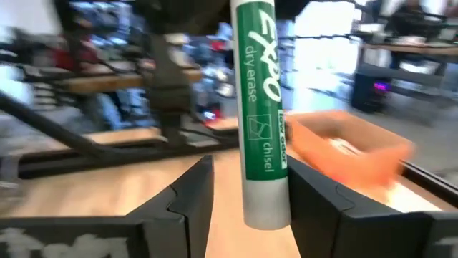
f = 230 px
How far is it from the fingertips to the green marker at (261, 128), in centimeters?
2.8 cm
